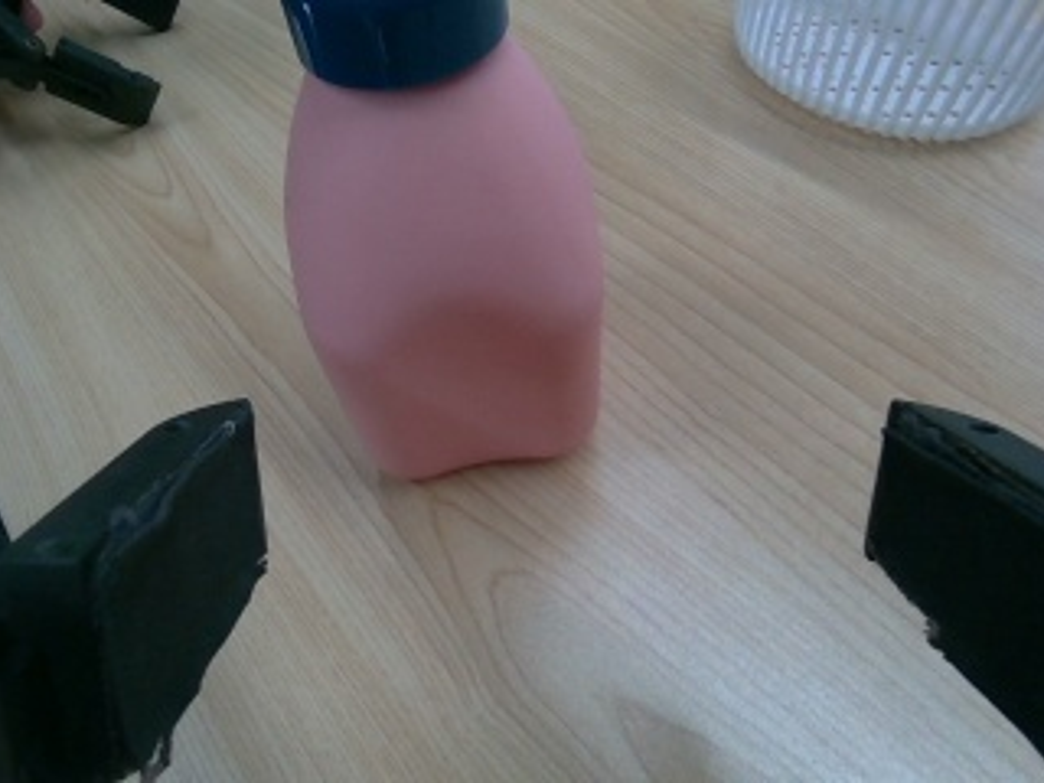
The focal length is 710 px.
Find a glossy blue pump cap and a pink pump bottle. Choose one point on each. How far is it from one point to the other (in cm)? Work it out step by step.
Glossy blue pump cap: at (373, 44), depth ≈ 11.3 cm
Pink pump bottle: at (442, 216), depth ≈ 13.2 cm
Offset across the image ≈ 2.5 cm
Depth offset = 13.2 - 11.3 = 1.9 cm
Straight-line distance = √(offset across the image² + depth offset²) = √(2.5² + 1.9²) = 3.1 cm
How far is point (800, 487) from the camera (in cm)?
18.9
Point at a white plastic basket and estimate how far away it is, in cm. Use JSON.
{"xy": [918, 70], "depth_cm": 23.1}
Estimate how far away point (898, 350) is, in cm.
21.1
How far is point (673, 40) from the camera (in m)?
0.31
